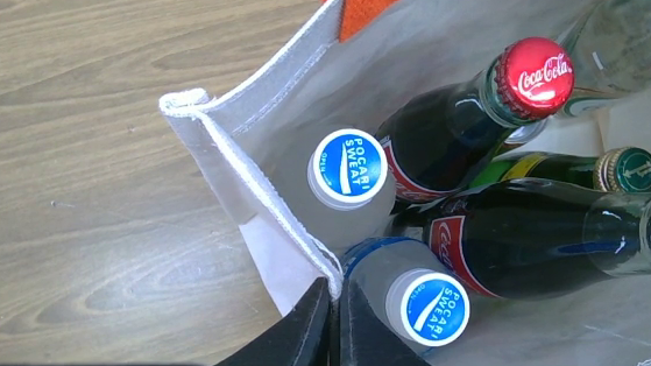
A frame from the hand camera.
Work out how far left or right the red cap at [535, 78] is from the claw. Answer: 7 centimeters to the right.
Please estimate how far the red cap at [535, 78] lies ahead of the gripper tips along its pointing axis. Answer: 5 centimeters.
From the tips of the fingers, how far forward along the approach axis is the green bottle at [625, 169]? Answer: 9 centimeters.
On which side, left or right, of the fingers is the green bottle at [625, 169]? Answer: Right.
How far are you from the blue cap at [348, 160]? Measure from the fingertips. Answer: 5 centimeters.
